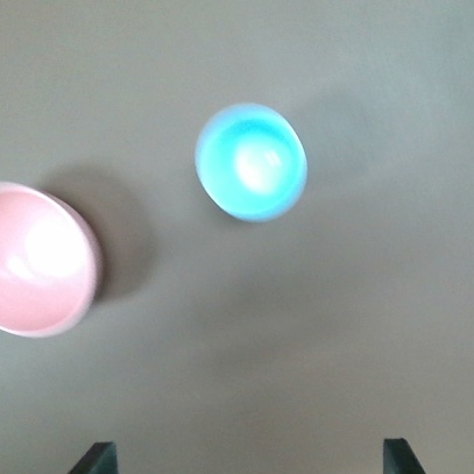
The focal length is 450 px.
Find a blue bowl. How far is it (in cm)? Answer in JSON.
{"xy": [249, 157], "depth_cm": 39.5}
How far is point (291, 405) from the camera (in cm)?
45.9
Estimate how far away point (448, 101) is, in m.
0.372
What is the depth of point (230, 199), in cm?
37.0
